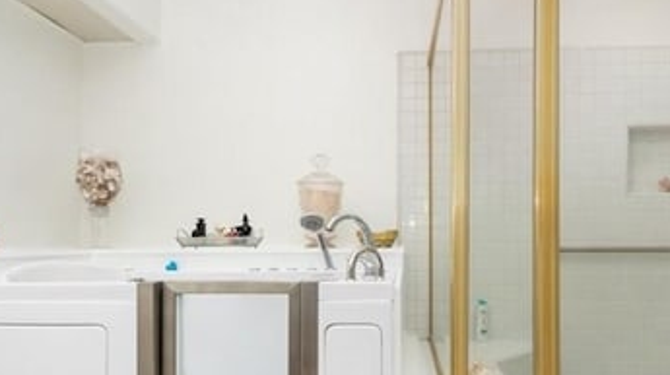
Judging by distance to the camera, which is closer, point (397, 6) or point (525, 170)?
point (525, 170)

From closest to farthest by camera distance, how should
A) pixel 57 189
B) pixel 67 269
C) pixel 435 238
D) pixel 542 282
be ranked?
1. pixel 542 282
2. pixel 67 269
3. pixel 435 238
4. pixel 57 189

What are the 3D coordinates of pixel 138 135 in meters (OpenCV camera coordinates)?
(-0.97, -0.25, 2.98)

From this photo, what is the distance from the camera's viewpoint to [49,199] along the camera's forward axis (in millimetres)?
2779

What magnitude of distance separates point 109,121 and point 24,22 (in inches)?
21.5

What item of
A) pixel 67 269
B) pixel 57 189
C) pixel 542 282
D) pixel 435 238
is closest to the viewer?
pixel 542 282

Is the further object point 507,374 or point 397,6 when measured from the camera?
point 397,6

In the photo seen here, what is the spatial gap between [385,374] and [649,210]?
112 cm

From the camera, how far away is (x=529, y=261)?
1.64m

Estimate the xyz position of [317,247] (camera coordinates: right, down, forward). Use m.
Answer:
(-0.07, 0.27, 2.43)

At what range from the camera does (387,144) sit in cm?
281

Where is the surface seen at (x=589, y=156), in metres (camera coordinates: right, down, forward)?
(0.80, -0.10, 1.71)

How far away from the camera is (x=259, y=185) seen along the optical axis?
9.44 ft

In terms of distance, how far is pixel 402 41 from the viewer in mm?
2854

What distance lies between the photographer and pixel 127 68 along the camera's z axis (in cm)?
302

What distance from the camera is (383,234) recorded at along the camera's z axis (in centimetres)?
247

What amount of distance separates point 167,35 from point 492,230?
2.07 metres

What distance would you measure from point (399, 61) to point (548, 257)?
59.2 inches

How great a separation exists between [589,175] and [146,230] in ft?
7.02

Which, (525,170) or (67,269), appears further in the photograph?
(67,269)

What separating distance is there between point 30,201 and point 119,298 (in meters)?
1.47

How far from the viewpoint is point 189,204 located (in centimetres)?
292

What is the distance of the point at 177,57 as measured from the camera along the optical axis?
2998mm
